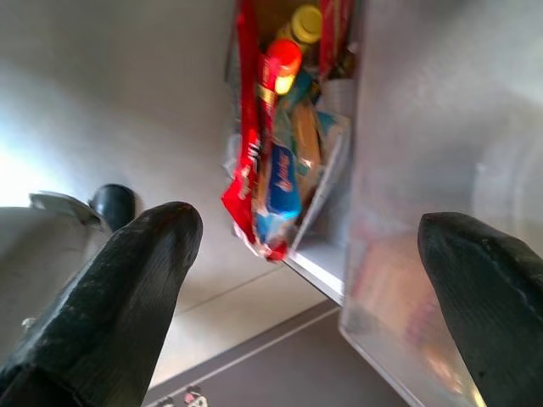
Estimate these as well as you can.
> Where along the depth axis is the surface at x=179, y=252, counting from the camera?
In this image, the depth of the surface at x=179, y=252 is roughly 3.4 inches.
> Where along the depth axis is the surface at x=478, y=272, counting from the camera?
In this image, the depth of the surface at x=478, y=272 is roughly 2.9 inches.
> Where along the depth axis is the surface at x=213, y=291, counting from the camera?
In this image, the depth of the surface at x=213, y=291 is roughly 27.3 inches.
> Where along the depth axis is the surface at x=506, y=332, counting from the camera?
In this image, the depth of the surface at x=506, y=332 is roughly 2.7 inches.
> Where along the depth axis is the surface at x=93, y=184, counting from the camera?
In this image, the depth of the surface at x=93, y=184 is roughly 22.6 inches.
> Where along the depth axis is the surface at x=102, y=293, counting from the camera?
In this image, the depth of the surface at x=102, y=293 is roughly 2.3 inches.
